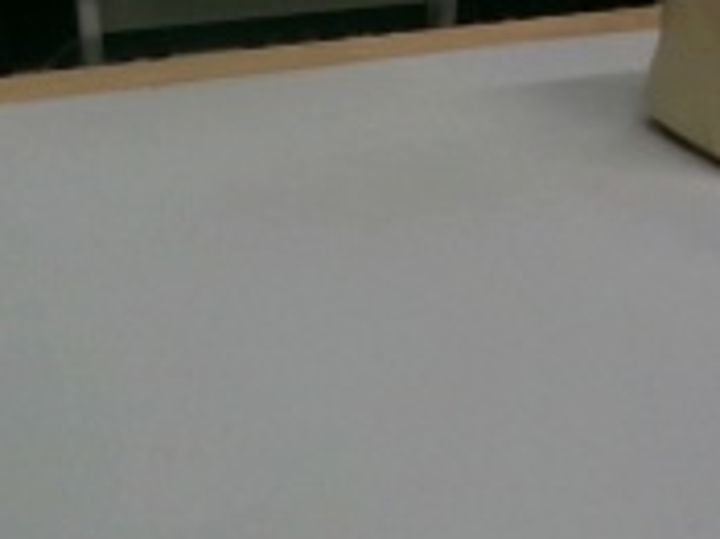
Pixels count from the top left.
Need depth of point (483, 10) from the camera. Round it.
~234 cm
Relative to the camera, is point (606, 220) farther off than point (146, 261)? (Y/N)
Y
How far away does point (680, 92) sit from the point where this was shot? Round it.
~41 cm
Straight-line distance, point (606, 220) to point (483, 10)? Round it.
~209 cm
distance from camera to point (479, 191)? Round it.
~37 cm
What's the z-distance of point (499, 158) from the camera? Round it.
~40 cm
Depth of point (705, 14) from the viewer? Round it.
~39 cm
